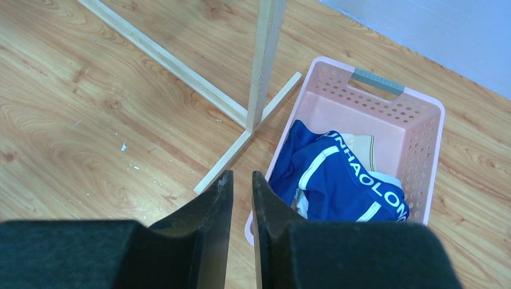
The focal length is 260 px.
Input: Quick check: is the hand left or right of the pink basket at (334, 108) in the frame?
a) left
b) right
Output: a
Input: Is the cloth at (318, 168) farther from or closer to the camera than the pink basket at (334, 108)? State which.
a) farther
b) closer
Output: b
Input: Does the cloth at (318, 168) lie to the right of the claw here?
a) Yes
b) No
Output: a
